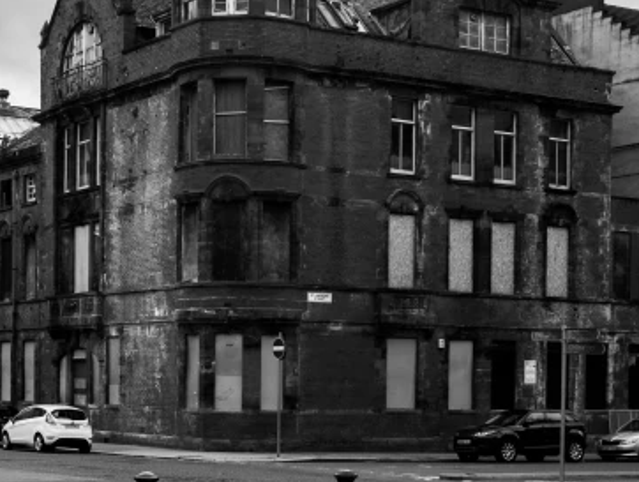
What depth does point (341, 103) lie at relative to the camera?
49539 millimetres

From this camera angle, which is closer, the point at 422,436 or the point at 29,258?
the point at 422,436

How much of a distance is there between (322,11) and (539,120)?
329 inches

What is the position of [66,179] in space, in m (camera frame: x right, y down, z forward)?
(-9.10, -2.21, 57.17)

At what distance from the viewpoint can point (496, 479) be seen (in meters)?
35.7

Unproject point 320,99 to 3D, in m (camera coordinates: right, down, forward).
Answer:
(0.03, -4.33, 48.97)

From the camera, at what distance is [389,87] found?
1994 inches

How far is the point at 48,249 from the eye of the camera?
191 ft

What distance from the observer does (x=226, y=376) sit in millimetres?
47573

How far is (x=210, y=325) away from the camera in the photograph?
47.5m

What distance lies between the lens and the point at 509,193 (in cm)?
5341

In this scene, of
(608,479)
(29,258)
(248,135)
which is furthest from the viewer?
(29,258)

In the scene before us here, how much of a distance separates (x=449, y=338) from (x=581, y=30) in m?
16.4

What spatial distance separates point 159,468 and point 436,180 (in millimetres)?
17723

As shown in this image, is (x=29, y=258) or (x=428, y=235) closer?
(x=428, y=235)

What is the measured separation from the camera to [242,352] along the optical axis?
47594 millimetres

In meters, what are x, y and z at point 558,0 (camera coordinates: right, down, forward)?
(8.81, -8.85, 59.10)

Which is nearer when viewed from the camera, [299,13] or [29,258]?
[299,13]

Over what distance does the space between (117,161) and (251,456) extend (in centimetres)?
1325

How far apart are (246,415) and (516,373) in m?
10.6

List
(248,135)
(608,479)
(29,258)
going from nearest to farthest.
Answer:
(608,479) → (248,135) → (29,258)

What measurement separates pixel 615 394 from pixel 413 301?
959 centimetres

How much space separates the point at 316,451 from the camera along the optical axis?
1896 inches
